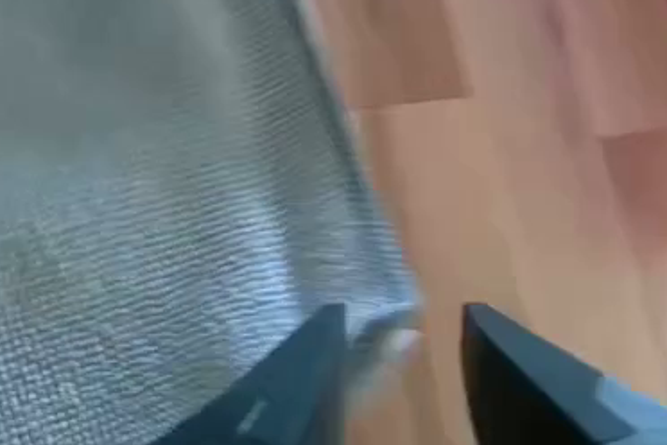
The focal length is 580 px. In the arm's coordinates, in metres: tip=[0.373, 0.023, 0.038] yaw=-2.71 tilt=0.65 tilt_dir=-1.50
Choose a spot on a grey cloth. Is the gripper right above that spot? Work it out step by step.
Grey cloth: at (76, 214)
Where the gripper would land: (339, 339)
Gap right in the image ~ -0.068 m
Gap up in the image ~ 0.028 m
Image right, in the arm's axes = (cos(yaw), sin(yaw)) = (cos(-2.71), sin(-2.71)) = (-0.908, -0.418)
Image up, in the arm's axes = (-sin(yaw), cos(yaw)) = (0.418, -0.908)
Move = gap right * image right + gap up * image up = -0.068 * (-0.908, -0.418) + 0.028 * (0.418, -0.908) = (0.073, 0.003) m
New position = tip + move = (0.373, 0.023) + (0.073, 0.003) = (0.446, 0.026) m
Length of the move = sqrt(0.073**2 + 0.003**2) = 0.073 m
Lined up (within 0.02 m)? 0.073 >= 0.02, so no
